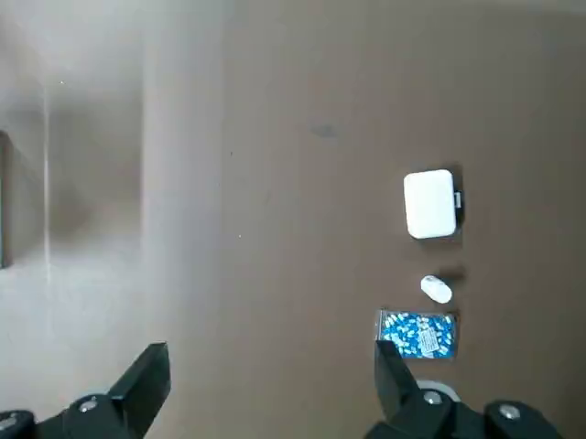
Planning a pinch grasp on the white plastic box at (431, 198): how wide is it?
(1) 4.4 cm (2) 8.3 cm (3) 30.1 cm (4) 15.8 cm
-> (2)
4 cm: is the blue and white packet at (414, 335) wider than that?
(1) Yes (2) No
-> (1)
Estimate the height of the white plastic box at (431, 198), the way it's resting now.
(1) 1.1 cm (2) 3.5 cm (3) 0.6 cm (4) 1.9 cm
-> (2)
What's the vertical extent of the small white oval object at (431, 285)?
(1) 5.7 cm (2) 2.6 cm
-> (1)
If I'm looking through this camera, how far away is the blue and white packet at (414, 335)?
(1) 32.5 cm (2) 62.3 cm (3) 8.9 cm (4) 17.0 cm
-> (2)
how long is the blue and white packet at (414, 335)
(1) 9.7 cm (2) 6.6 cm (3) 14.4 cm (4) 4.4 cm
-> (3)
